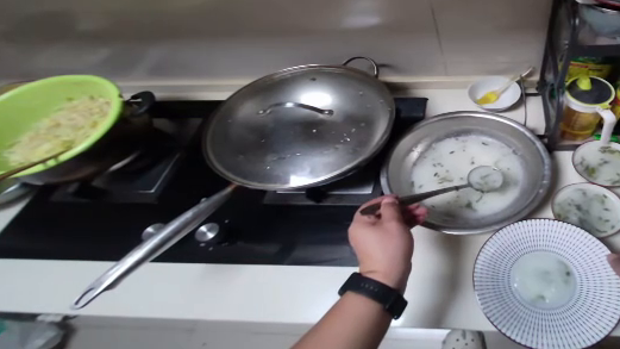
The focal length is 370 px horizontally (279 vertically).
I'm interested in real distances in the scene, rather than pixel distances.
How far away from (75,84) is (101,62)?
11.48 inches

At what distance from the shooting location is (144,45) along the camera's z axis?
1.156 meters

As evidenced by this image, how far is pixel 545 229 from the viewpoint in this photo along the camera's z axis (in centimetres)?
52.7

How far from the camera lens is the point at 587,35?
351mm

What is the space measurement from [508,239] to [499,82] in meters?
0.414

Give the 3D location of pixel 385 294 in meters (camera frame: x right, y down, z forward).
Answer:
(0.081, 0.162, 0.431)

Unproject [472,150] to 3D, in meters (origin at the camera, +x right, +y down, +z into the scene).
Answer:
(0.299, -0.047, 0.678)

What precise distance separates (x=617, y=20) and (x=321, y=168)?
0.517 metres

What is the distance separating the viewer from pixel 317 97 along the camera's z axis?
0.669 metres

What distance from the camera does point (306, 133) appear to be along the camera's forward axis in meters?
0.645

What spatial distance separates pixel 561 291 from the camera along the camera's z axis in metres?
0.518

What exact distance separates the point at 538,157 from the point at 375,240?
33.8 centimetres

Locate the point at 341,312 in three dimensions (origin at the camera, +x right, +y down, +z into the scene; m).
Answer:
(0.038, 0.173, 0.428)

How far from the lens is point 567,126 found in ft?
1.820

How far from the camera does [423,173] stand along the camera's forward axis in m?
0.704

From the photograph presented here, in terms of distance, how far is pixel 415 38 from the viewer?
29.50 inches

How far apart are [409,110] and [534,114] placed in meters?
0.283

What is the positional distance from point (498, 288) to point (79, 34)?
4.316 ft
